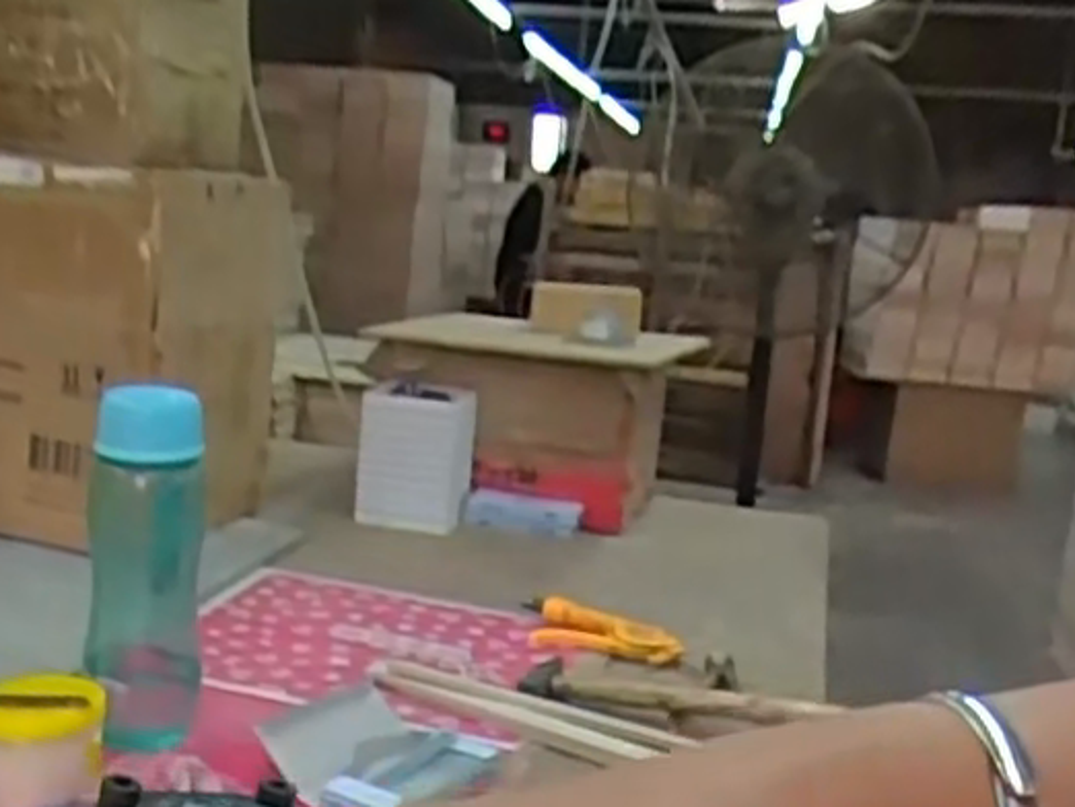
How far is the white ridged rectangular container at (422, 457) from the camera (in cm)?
149.3
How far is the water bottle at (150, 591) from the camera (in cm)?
86.2
